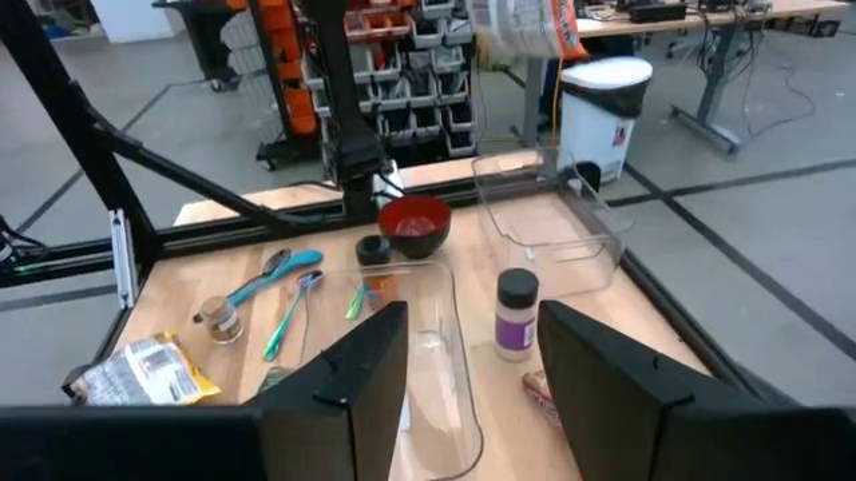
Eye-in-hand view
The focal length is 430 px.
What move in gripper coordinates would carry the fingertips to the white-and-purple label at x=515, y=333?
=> right: 8.5 centimeters, then down: 21.0 centimeters, then forward: 32.4 centimeters
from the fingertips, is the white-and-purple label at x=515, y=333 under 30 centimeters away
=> no
